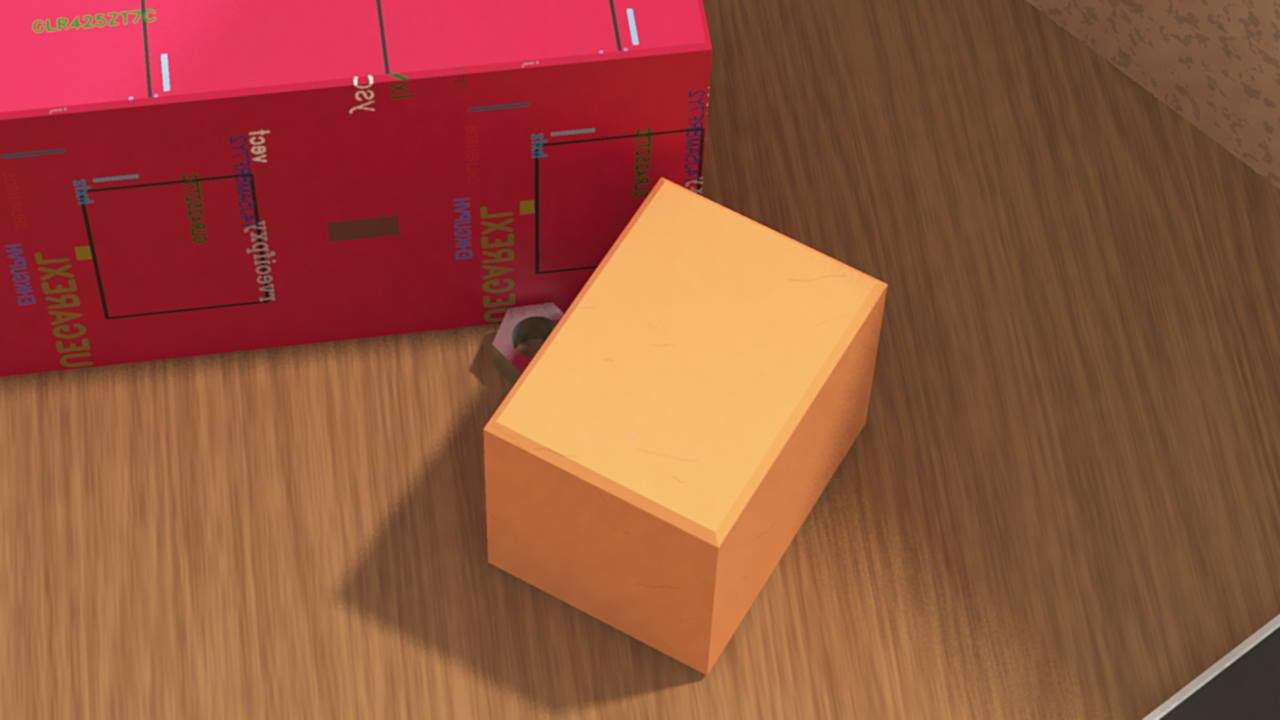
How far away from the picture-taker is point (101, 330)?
1.691 feet

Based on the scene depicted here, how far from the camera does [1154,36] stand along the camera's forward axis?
1.804ft

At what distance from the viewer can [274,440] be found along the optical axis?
0.518m

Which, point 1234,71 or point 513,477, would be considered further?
point 1234,71

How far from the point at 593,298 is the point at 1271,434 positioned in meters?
0.120

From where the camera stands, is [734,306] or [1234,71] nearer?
[734,306]

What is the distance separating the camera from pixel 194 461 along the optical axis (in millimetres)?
516

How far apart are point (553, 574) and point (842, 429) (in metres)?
0.052

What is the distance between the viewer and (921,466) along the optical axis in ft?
1.701

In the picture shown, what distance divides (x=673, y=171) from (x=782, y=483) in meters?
0.054

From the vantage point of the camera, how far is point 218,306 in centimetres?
51.5

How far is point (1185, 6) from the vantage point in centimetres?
53.8

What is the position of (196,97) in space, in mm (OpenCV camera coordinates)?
(-65, -39, 469)

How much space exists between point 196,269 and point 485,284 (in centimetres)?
4.8

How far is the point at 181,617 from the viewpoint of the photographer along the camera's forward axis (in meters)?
0.500

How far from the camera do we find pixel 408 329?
0.528 m

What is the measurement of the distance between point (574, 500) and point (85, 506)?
8.7cm

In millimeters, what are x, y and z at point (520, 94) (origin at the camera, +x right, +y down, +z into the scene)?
(-18, -40, 479)

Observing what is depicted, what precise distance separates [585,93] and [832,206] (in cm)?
7.8

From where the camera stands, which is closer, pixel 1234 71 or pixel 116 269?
pixel 116 269

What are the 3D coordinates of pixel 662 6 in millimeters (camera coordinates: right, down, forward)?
(3, -53, 480)
